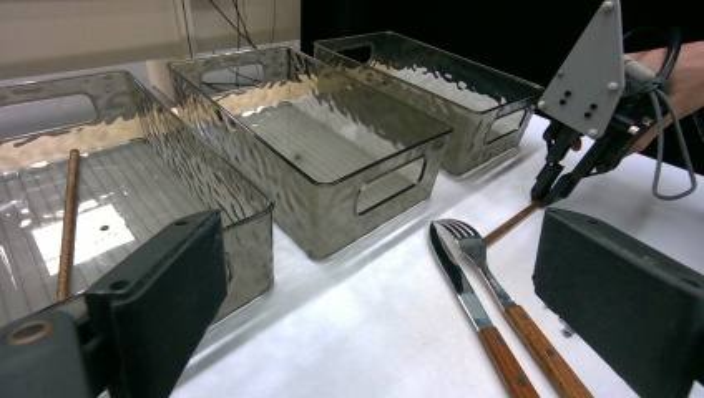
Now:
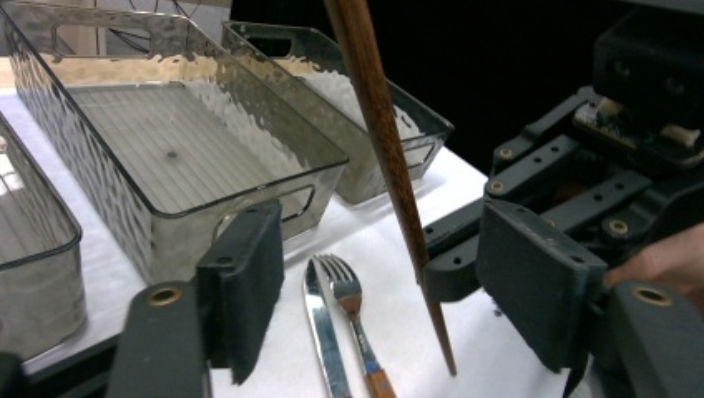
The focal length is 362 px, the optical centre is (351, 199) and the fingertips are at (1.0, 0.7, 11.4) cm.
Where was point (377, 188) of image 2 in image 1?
[478, 158]
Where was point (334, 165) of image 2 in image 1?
[440, 135]
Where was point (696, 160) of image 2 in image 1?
out of view
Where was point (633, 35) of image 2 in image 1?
out of view
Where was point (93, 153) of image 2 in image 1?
[254, 154]
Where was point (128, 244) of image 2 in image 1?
[288, 223]
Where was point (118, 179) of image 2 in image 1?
[279, 168]
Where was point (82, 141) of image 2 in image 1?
[243, 149]
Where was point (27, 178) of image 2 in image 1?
[219, 172]
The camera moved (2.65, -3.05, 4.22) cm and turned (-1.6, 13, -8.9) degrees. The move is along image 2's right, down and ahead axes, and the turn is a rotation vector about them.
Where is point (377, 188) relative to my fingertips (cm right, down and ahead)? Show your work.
Same point in image 1: (478, 158)
Lens distortion: small
With the camera's turn undone = (478, 158) rotated by (1.6, -13, 8.9) degrees = (397, 163)
Disparity in y = 163 − 188 = -25 px
Pixels from centre = 163 − 199 = -36 px
Depth = (focal length × move down − pixels from centre × move ahead) / disparity = (362 × (-3.05) − (-36) × 4.22) / (-25) = (-1104.1 − (-151.92)) / (-25) = -952.18 / (-25) = 38.1 cm
Right of the camera = (x − centre x) × depth / focal length = (377 − 351) × 38.1 / 362 = 2.7 cm
Down from the camera = (y − centre y) × depth / focal length = (188 − 199) × 38.1 / 362 = -1.2 cm
Offset = (right, down, depth) − fingertips = (2.7, -1.2, 38.1) − (1.0, 0.7, 11.4) = (1.7, -1.9, 26.7) cm
Between the fingers? no
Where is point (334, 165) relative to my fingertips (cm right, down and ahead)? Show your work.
Same point in image 1: (440, 135)
Lens distortion: small
With the camera's turn undone = (440, 135) rotated by (1.6, -13, 8.9) degrees = (366, 135)
Disparity in x = 366 − 334 = 32 px
Pixels from centre = 366 − 351 = 15 px
Depth = (focal length × move right − pixels from centre × move ahead) / disparity = (362 × 2.65 − 15 × 4.22) / 32 = (959.3 − 63.3) / 32 = 896 / 32 = 28.0 cm
Right of the camera = (x − centre x) × depth / focal length = (334 − 351) × 28.0 / 362 = -1.3 cm
Down from the camera = (y − centre y) × depth / focal length = (165 − 199) × 28.0 / 362 = -2.6 cm
Offset = (right, down, depth) − fingertips = (-1.3, -2.6, 28.0) − (1.0, 0.7, 11.4) = (-2.3, -3.3, 16.6) cm
Between the fingers? no
